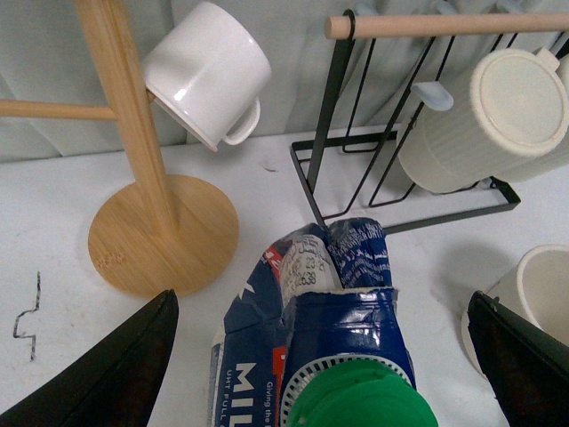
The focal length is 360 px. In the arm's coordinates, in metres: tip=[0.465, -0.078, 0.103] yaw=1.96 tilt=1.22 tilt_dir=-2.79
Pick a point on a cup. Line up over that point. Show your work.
Cup: pixel (208, 70)
Spot straight below the gripper: (315, 293)
Error right in the image ≈ -0.053 m
Error up in the image ≈ 0.150 m
Image right, in the arm's axes = (cos(yaw), sin(yaw)) = (cos(1.96), sin(1.96)) = (-0.379, 0.925)
Image up, in the arm's axes = (-sin(yaw), cos(yaw)) = (-0.925, -0.379)
Move = error right × image right + error up × image up = -0.053 × (-0.379, 0.925) + 0.150 × (-0.925, -0.379) = (-0.119, -0.106) m
New position = tip + move = (0.465, -0.078) + (-0.119, -0.106) = (0.346, -0.184) m
Distance to move = √((-0.119)² + (-0.106)²) = 0.159 m
Lined up to begin with (within 0.02 m)? 0.159 ≥ 0.02, so no
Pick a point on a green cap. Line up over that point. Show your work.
Green cap: pixel (358, 393)
Spot straight below the gripper: (315, 293)
Error right in the image ≈ 0.002 m
Error up in the image ≈ -0.033 m
Image right, in the arm's axes = (cos(yaw), sin(yaw)) = (cos(1.96), sin(1.96)) = (-0.379, 0.925)
Image up, in the arm's axes = (-sin(yaw), cos(yaw)) = (-0.925, -0.379)
Move = error right × image right + error up × image up = 0.002 × (-0.379, 0.925) + (-0.033) × (-0.925, -0.379) = (0.030, 0.014) m
New position = tip + move = (0.465, -0.078) + (0.030, 0.014) = (0.495, -0.064) m
Distance to move = √(0.030² + 0.014²) = 0.033 m
Lined up to begin with (within 0.02 m)? 0.033 ≥ 0.02, so no
